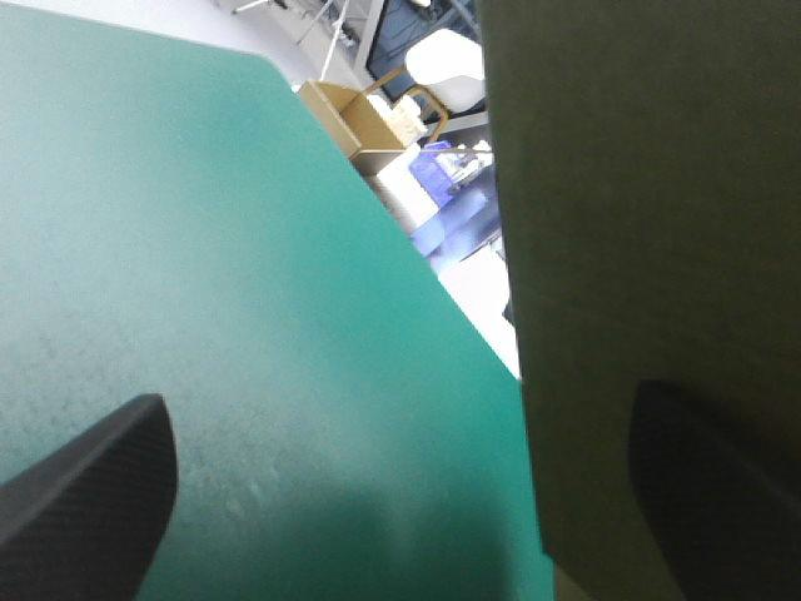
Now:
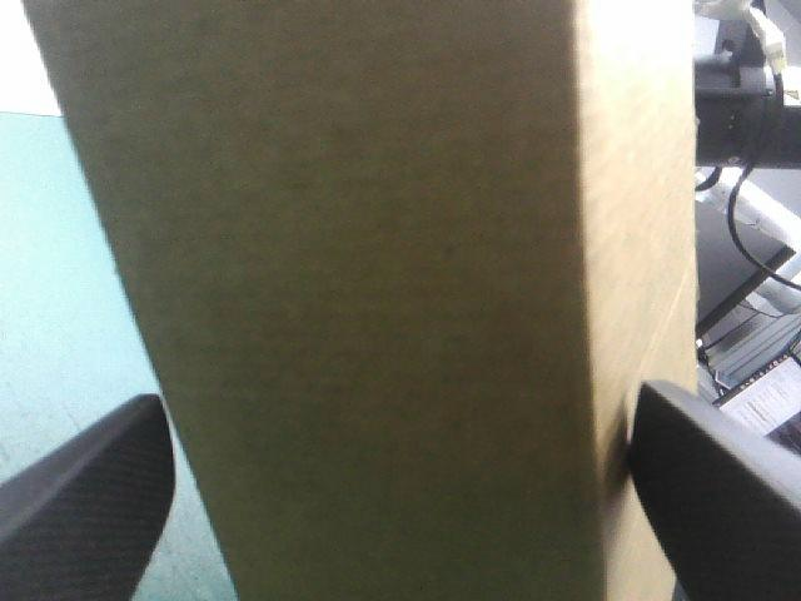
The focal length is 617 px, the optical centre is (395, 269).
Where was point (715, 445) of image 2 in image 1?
on the gripper
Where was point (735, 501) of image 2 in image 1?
on the gripper
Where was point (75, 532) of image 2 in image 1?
on the gripper
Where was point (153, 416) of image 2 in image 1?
on the gripper
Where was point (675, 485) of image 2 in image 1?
on the gripper
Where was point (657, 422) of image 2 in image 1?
on the gripper
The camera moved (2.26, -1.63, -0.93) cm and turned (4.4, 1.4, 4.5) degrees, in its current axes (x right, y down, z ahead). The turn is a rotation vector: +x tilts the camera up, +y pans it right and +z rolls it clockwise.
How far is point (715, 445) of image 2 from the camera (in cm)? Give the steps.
Same point in image 1: it moves with the camera, so can't triangulate
Depth ≈ 9.2 cm
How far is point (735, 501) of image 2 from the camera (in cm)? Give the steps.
Same point in image 1: it moves with the camera, so can't triangulate
Depth ≈ 8.8 cm
